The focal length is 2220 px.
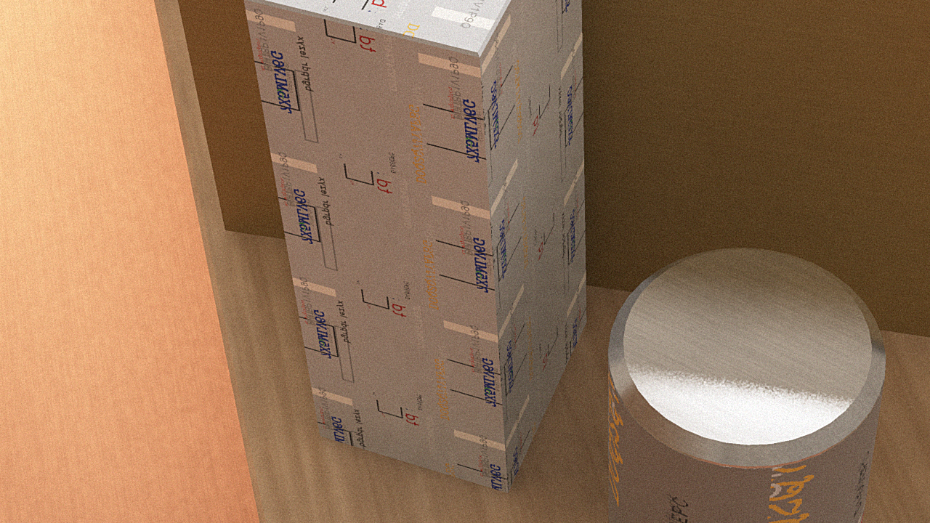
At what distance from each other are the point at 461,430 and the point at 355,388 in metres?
0.035

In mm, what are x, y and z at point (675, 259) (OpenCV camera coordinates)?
(69, -1, 729)

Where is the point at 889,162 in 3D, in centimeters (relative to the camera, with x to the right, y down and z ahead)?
(12.8, -3.0, 67.0)

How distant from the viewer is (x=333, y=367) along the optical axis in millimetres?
681

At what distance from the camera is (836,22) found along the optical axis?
632mm

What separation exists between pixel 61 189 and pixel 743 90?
101.8 centimetres

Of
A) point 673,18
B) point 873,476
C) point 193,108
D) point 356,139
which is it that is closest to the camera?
point 356,139

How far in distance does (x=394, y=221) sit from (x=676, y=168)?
4.71 inches

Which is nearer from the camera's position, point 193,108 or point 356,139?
point 356,139

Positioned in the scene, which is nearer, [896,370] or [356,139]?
[356,139]

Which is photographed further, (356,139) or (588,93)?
(588,93)

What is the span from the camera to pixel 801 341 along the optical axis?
1.942 feet

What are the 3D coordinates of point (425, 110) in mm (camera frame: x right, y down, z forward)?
(-10, -39, 572)

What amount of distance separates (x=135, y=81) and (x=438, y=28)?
1148 millimetres

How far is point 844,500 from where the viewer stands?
0.603 m

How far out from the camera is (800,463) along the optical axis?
574mm

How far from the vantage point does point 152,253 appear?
1.564 m

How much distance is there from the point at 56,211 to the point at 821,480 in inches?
42.76

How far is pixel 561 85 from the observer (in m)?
0.630

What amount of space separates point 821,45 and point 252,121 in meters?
0.193

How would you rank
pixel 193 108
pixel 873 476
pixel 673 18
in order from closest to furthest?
pixel 673 18 < pixel 873 476 < pixel 193 108

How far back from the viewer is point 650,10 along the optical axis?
2.119 feet

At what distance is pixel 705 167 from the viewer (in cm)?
69.1
